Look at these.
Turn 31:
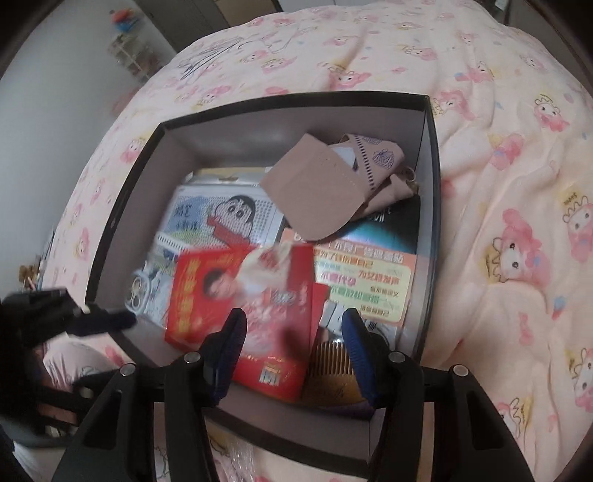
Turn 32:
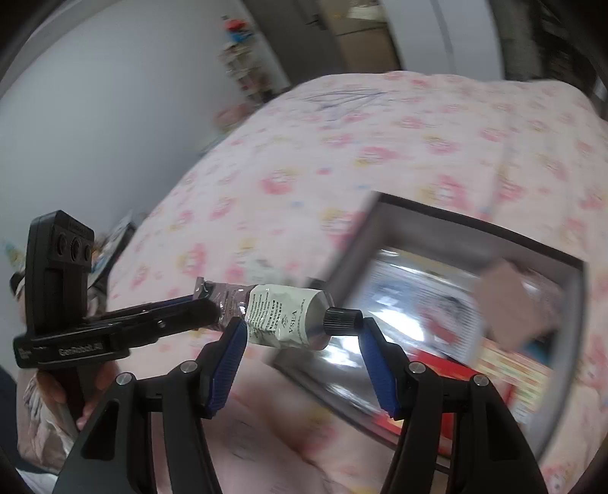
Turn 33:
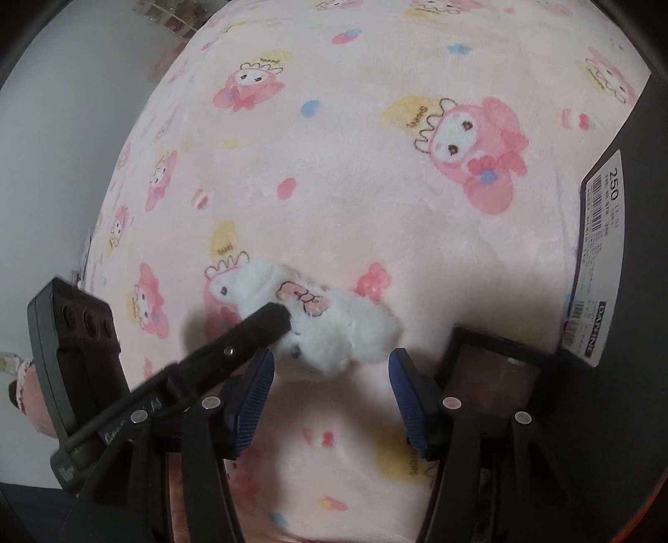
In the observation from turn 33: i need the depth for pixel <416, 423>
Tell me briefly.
The camera is separated from pixel <416, 423> by 7.4 cm.
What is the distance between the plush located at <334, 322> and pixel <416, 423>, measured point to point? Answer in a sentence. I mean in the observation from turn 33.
Between the plush located at <334, 322> and pixel <416, 423>, the distance is 7.9 cm.
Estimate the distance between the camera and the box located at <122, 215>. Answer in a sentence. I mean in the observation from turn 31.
The box located at <122, 215> appears at a camera distance of 20.8 cm.
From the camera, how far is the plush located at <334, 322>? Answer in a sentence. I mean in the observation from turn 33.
From where the picture was taken, the plush located at <334, 322> is about 14.4 cm away.
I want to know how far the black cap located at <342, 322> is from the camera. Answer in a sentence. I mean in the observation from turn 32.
From where the picture was taken, the black cap located at <342, 322> is about 10.2 cm away.
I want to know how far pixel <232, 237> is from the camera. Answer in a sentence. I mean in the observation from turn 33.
As far as I can tell, pixel <232, 237> is 19.1 cm from the camera.
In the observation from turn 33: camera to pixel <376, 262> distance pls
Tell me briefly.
Pixel <376, 262> lies at roughly 14.2 cm from the camera.
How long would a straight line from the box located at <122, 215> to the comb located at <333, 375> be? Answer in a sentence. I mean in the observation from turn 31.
The actual distance between the box located at <122, 215> and the comb located at <333, 375> is close to 26.6 cm.
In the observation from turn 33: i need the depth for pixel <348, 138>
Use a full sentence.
The distance between the camera and pixel <348, 138> comes out to 15.5 cm.
